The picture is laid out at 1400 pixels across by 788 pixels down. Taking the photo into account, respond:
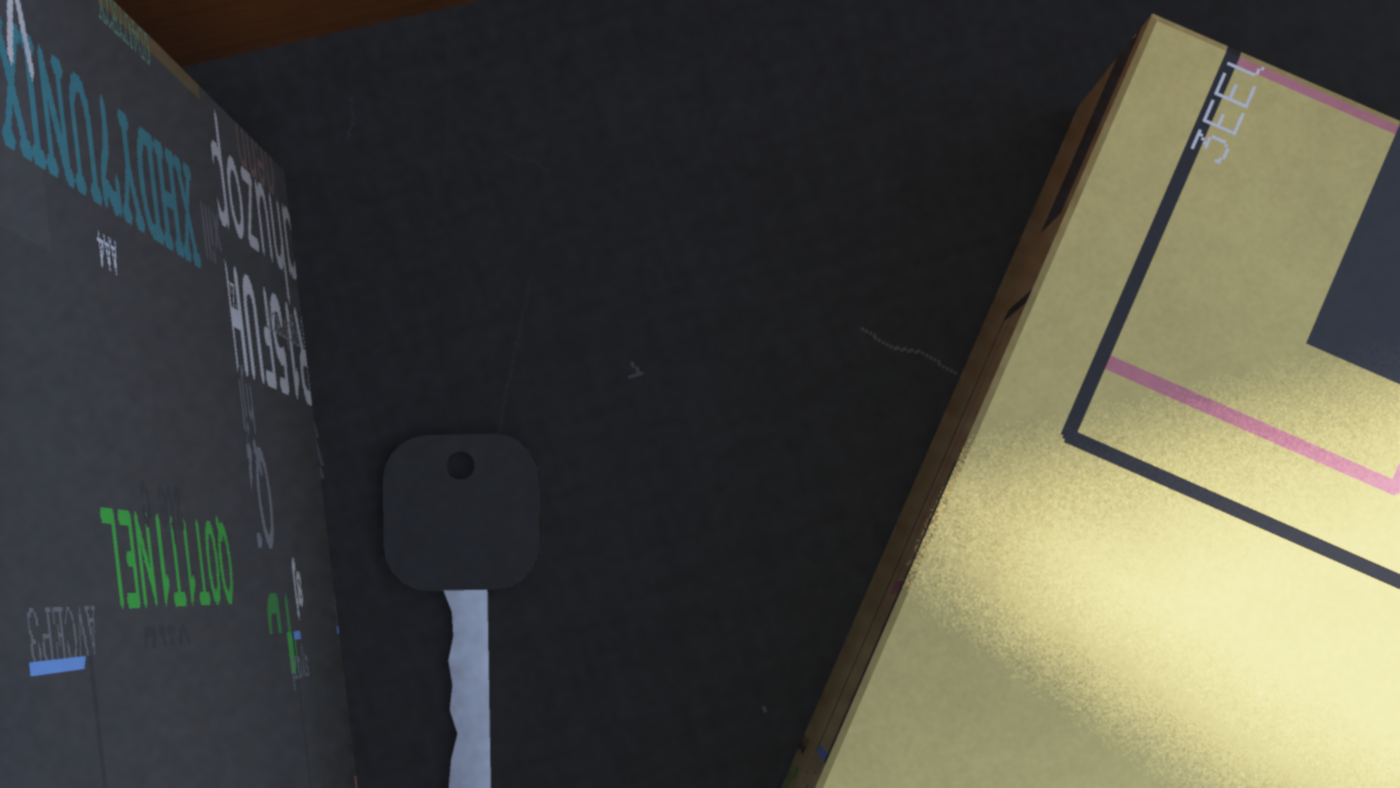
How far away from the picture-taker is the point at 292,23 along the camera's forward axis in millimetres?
383

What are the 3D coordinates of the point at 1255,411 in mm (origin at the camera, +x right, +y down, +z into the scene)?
(66, 2, 324)

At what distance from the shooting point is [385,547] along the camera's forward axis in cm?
38.6

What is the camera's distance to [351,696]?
0.388 metres

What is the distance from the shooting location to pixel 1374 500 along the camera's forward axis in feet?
1.062

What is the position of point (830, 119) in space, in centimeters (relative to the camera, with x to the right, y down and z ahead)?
(1.9, -3.9, 39.3)

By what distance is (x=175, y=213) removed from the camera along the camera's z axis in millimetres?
298

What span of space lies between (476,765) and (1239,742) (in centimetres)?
11.4

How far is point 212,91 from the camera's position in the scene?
0.394m

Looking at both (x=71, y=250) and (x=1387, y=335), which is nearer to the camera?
(x=71, y=250)

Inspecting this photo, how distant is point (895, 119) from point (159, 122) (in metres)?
0.131

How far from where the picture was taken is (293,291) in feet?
1.265

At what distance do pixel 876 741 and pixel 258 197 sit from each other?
0.366 ft

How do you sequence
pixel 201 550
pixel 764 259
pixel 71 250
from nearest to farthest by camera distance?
pixel 71 250 → pixel 201 550 → pixel 764 259

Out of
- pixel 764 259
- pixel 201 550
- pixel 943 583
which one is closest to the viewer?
pixel 201 550

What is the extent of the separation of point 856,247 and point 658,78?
0.037 meters

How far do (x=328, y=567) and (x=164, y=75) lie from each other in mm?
102

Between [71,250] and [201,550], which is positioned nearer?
[71,250]

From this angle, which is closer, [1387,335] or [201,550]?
[201,550]

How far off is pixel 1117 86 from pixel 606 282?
9.0 centimetres

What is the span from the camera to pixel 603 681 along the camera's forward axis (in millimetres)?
388

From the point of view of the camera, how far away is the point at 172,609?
26.8cm

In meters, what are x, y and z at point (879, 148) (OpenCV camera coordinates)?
(0.026, -0.035, 0.393)
